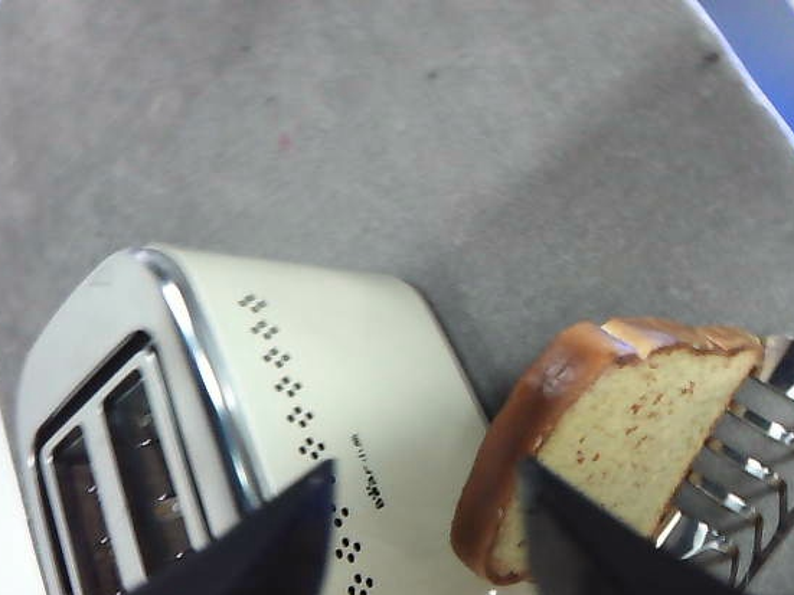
To be in line with the bread at (611, 434), the fingertips should slide 6.4 centimetres to the right.
The along-axis distance from the fingertips to the toaster at (346, 434) works out to 13.4 centimetres.
In the gripper's forward direction, the gap from the tips to the bread at (611, 434) measures 10.1 centimetres.
The axial distance from the jaws to the rack at (770, 461) is 15.1 centimetres.
